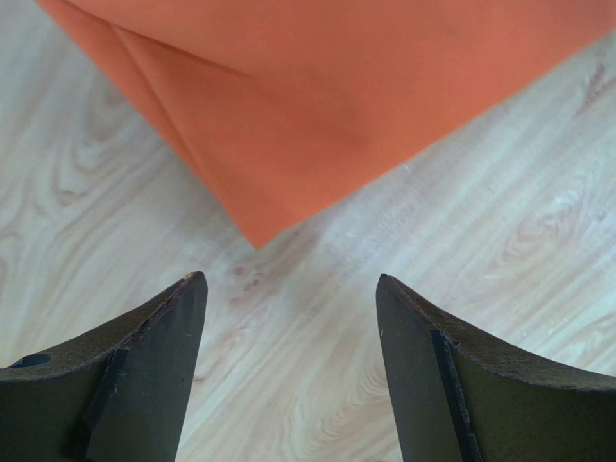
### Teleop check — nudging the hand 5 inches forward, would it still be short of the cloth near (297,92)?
No

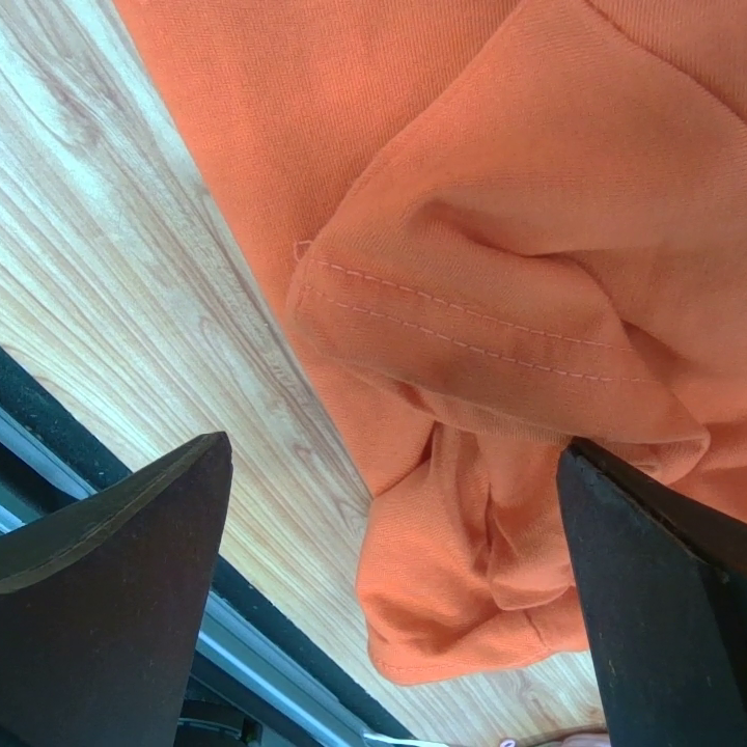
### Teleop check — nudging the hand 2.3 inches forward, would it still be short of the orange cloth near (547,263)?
No

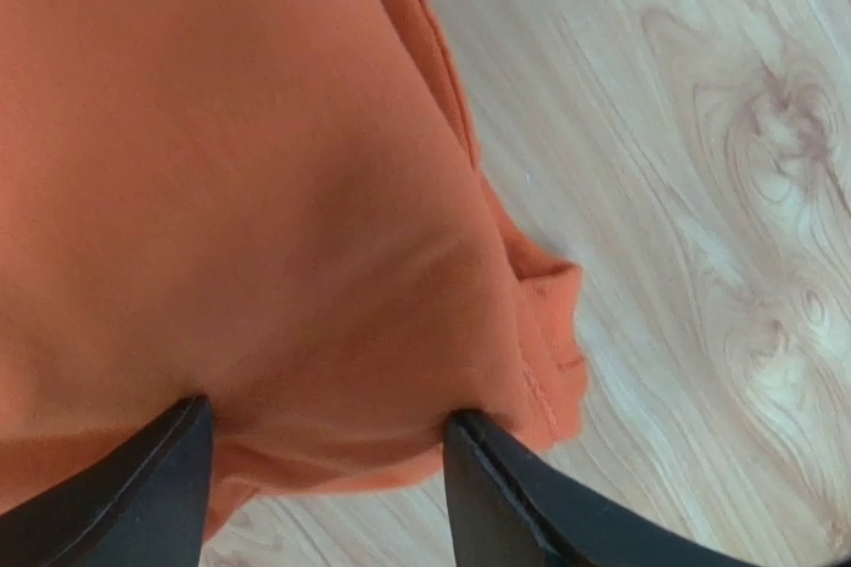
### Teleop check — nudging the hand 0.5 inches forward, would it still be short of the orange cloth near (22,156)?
Yes

